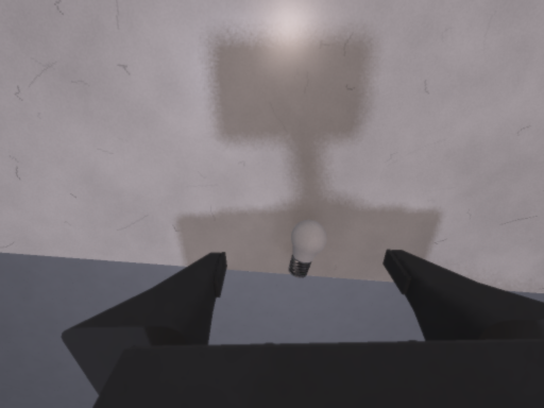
Input: So how far away from us is the bulb at (305, 245) in this picture?
Output: 12.2 cm.
Input: What's the depth of the surface at (13, 21) in this frame?
Output: 9.3 cm, roughly.
Input: Is the camera closer to the surface at (89, 406) than to the surface at (356, 15)? Yes or no?
Output: no
Input: What's the camera depth reading for the surface at (36, 372)?
Output: The surface at (36, 372) sits about 124.9 cm away.
Input: Estimate the camera's range to the surface at (318, 205).
Output: The depth is 13.3 cm.
Input: Has the surface at (292, 165) got more than 30 cm of space between it and the camera? Yes or no?
Output: no
